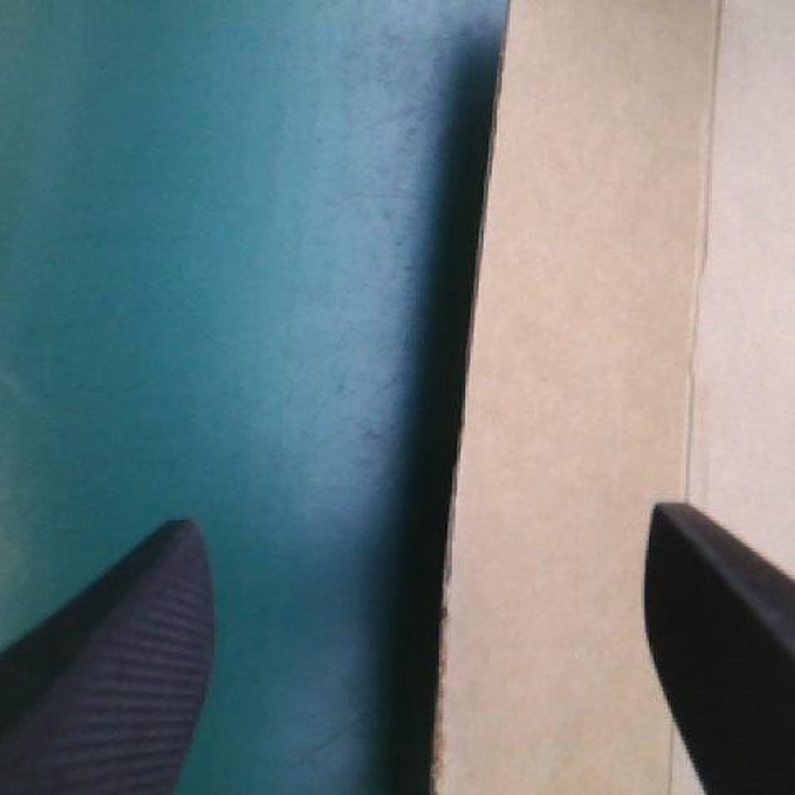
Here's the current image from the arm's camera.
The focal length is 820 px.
Question: In this image, is the teal-green cover seen at (x=187, y=222) less than 9 centimetres from the tips of the fingers?
[A] Yes
[B] No
Answer: B

